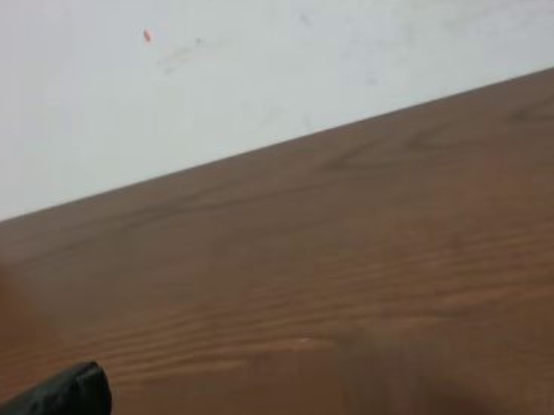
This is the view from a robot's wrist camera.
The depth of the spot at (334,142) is 57.1 centimetres.
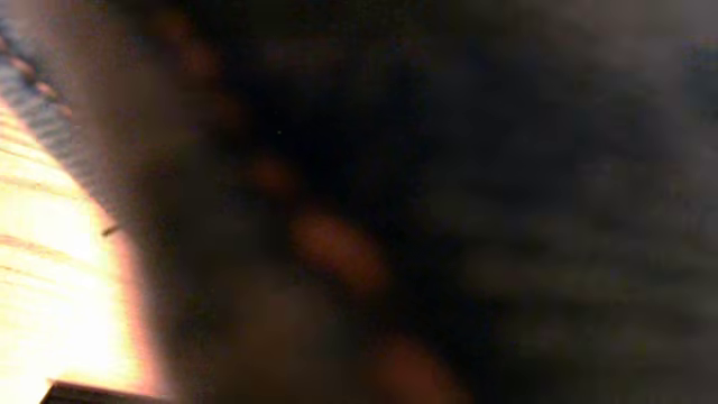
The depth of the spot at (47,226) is 19.0 centimetres.
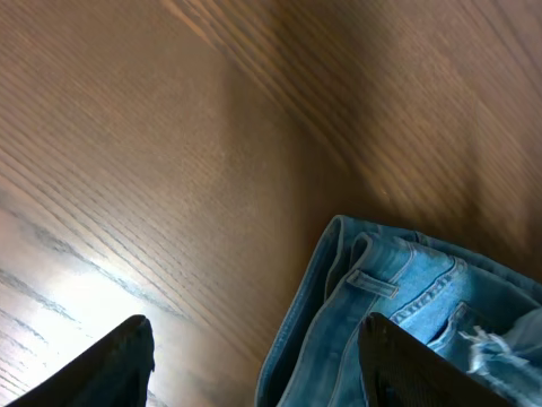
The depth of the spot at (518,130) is 36.9 centimetres.
